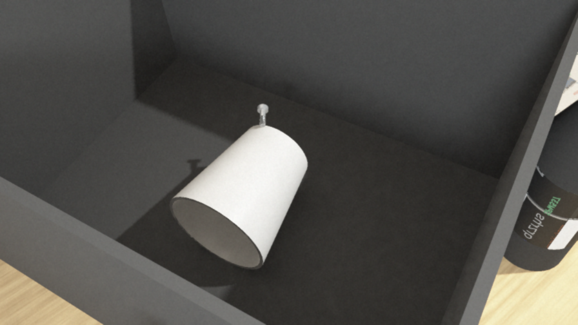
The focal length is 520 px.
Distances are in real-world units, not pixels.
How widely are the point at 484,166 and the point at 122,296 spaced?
35.5cm

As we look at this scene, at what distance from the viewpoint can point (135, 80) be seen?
0.577 metres

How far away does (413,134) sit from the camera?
0.516m

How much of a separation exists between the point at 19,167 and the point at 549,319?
47.7 cm

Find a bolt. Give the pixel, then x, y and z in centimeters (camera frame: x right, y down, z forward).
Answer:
(262,112), at (-2.3, -4.4, 45.6)

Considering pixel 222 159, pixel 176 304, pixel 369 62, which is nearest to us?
pixel 176 304

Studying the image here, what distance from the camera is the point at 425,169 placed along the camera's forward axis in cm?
51.1

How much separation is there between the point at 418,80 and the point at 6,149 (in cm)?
36.9

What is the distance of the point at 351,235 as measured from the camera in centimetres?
47.1

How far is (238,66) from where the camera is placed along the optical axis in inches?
22.87

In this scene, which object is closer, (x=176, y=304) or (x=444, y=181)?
(x=176, y=304)

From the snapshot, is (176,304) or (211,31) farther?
(211,31)

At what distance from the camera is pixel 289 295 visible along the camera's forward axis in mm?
440

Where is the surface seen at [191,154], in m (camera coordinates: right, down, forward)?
(-0.101, -0.008, 0.538)

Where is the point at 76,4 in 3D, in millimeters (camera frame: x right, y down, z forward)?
(-191, -142, 468)

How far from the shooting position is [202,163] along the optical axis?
1.738 ft

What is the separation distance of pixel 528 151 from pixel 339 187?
0.265 m

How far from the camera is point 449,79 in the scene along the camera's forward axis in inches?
17.44

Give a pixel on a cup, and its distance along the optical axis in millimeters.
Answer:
[242,196], 401 millimeters
